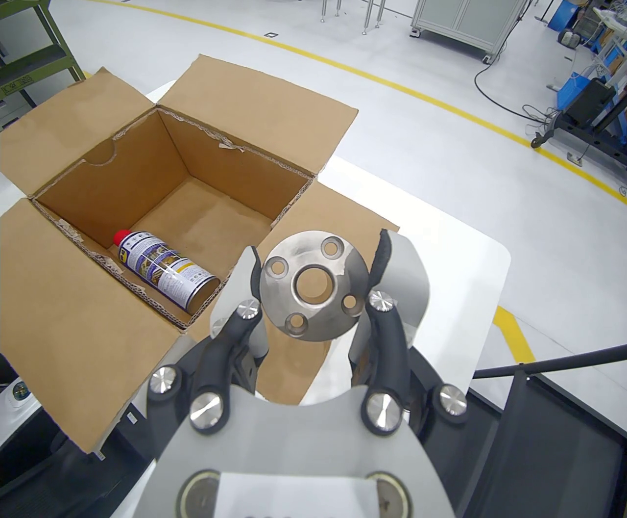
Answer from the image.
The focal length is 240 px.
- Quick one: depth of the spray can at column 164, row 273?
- Depth: 33.2 cm.
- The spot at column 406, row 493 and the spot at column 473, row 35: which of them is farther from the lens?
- The spot at column 473, row 35 is deeper.
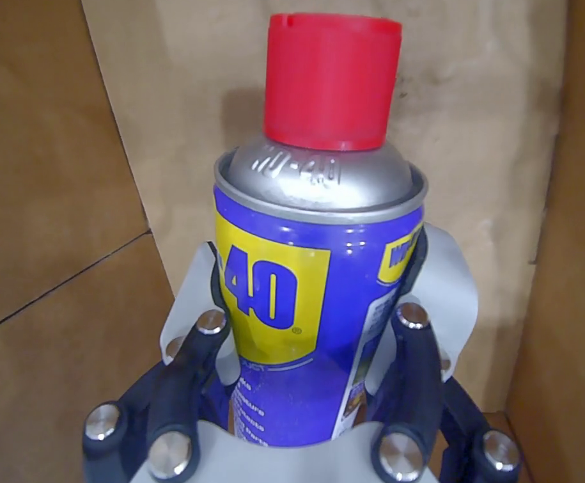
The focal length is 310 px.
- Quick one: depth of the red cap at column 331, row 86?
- Depth: 6.9 cm.
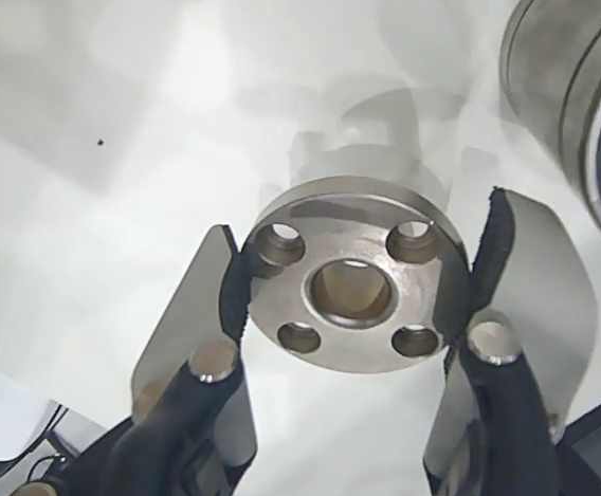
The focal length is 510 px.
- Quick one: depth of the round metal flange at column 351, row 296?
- Depth: 12.3 cm.
